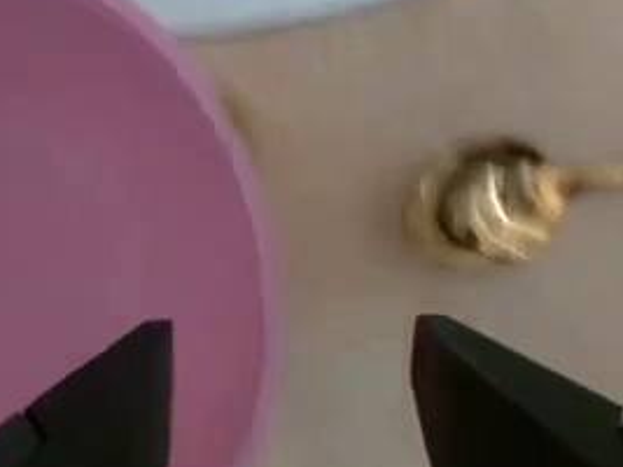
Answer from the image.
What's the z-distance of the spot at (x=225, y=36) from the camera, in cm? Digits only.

20.6

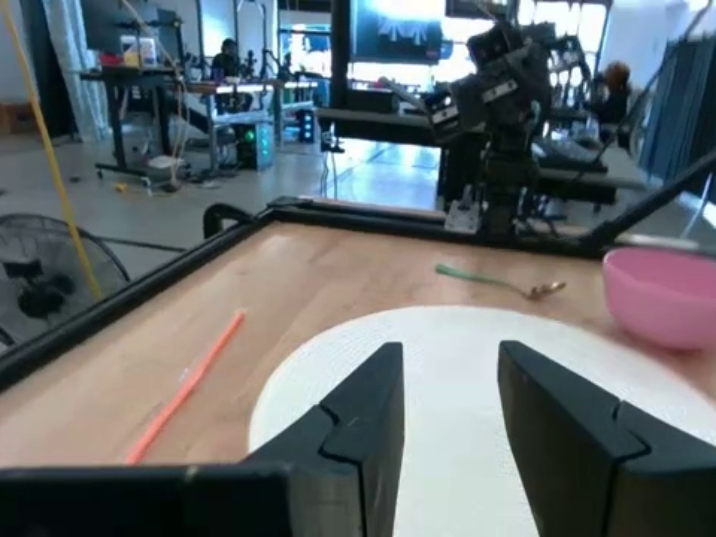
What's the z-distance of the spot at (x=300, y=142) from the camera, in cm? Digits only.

602.2

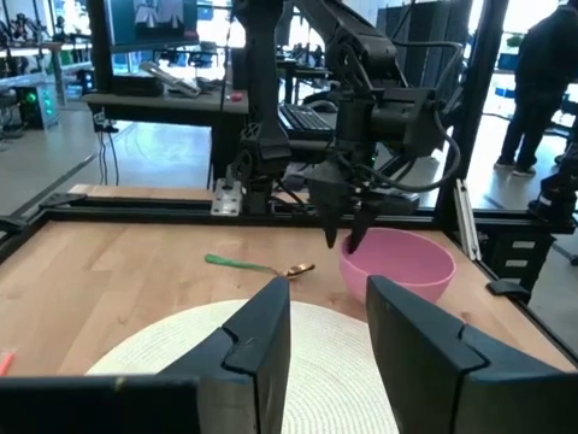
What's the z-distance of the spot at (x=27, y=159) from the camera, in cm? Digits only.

367.2

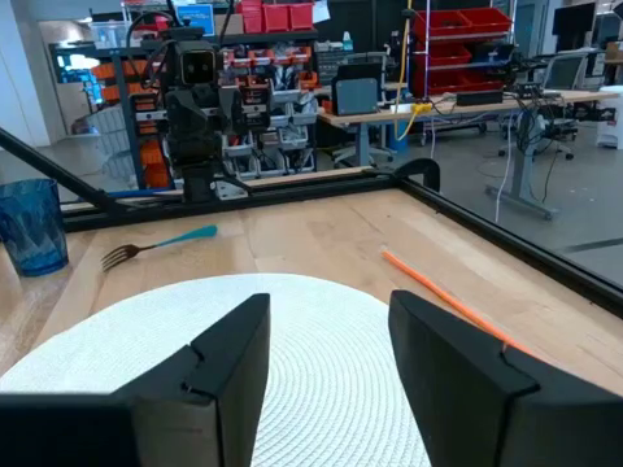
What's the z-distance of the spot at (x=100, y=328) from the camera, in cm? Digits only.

40.9

